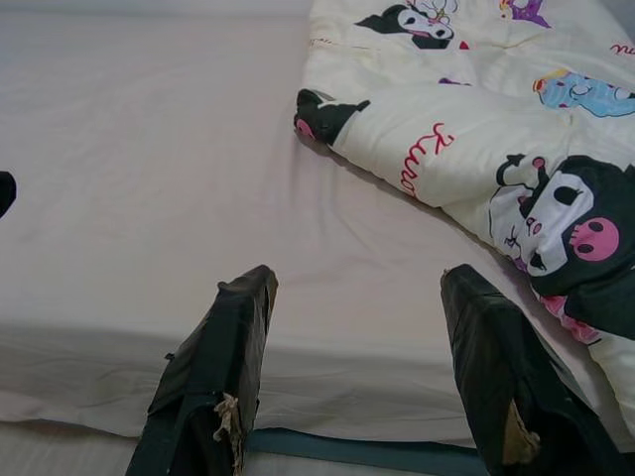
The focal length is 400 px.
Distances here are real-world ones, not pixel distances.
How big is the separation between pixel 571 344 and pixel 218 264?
38.4 centimetres

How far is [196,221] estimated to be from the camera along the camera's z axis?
530 mm

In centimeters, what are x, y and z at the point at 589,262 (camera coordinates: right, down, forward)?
(23.9, 2.4, 35.3)

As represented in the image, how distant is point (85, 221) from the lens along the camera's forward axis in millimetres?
536

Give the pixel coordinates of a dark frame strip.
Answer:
[357,453]

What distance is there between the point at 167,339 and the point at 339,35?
0.635m

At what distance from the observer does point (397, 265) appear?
0.471 m

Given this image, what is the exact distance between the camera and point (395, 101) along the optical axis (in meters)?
0.523

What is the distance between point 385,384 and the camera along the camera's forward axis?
41.4cm

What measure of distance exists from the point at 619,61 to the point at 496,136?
1.557ft

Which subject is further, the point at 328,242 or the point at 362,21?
the point at 362,21

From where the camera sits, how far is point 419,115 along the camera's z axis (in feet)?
1.636

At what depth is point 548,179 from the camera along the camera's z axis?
0.381 metres

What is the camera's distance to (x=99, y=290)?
0.466 m

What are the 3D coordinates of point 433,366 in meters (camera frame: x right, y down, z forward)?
(0.114, 0.131, 0.400)

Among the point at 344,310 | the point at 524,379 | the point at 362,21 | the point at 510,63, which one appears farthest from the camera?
the point at 362,21

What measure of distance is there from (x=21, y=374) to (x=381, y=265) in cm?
50.4

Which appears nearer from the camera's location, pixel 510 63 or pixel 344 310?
pixel 344 310
